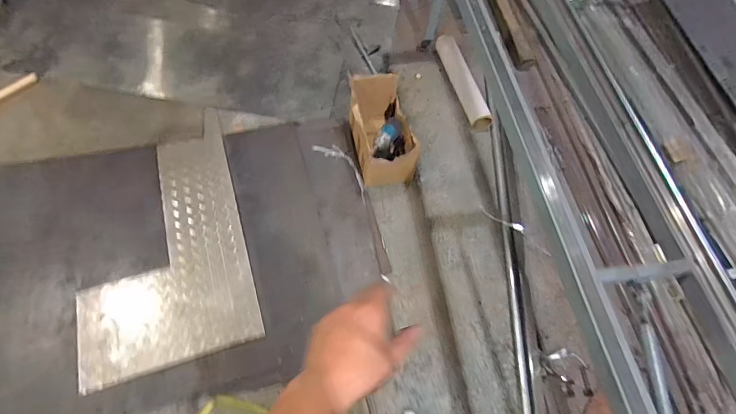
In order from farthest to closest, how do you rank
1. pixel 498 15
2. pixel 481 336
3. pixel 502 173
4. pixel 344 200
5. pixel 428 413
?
pixel 498 15, pixel 502 173, pixel 344 200, pixel 481 336, pixel 428 413

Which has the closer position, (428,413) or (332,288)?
(428,413)

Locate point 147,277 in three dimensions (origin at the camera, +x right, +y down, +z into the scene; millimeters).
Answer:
(-725, 233, 1313)

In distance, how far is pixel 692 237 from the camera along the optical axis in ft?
2.68

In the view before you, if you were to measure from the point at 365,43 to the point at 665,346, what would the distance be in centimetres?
180.7

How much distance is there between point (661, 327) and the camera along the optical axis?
1.36m

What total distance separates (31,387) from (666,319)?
2.03 m

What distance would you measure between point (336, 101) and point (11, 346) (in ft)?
4.76

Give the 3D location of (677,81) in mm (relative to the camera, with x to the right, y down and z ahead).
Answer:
(1543, -625, 1991)

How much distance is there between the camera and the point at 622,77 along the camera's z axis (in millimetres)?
1929

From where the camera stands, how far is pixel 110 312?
125.4 cm

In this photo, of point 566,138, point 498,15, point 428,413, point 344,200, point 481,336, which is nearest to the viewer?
point 428,413

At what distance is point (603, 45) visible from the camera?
216.4 cm

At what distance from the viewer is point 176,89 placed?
1804mm

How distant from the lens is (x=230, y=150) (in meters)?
1.63

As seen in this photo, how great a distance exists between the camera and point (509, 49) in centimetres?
212.1

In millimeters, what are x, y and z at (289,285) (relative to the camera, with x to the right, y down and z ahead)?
(-266, 266, 1345)

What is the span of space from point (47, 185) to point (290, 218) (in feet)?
3.04

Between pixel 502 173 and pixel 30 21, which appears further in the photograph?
pixel 30 21

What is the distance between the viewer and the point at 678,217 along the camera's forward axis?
84.2 cm

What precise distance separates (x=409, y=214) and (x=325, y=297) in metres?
0.45

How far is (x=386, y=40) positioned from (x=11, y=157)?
1702mm

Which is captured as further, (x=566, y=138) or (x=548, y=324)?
(x=566, y=138)
